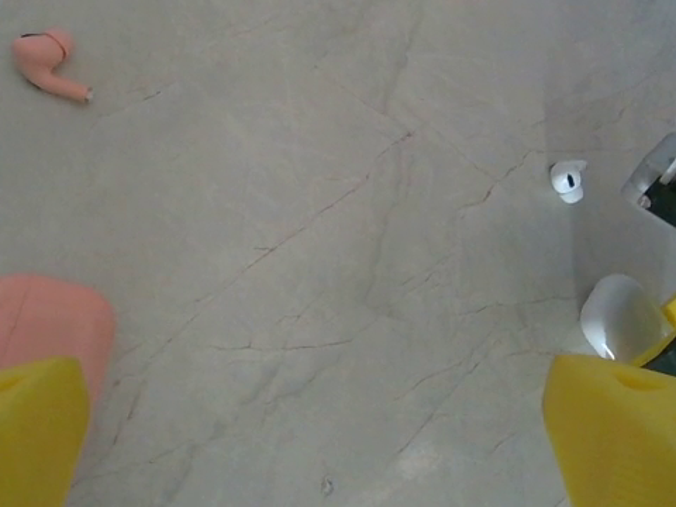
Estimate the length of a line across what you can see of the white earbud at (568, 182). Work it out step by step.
Physical size ~ 2.4 cm
Opposite edges: (568, 161), (568, 203)
Apparent size = 203 - 161 = 42 px
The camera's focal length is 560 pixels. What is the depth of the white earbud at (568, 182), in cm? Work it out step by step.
Distance from the camera = focal length * physical size / apparent size = 560 * 2.4 / 42 = 32.0 cm
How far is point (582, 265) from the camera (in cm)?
30.4
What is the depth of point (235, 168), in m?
0.233
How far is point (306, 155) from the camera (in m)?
0.249
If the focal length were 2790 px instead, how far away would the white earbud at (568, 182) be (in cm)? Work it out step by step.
Distance from the camera = focal length * physical size / apparent size = 2790 * 2.4 / 42 = 159.4 cm
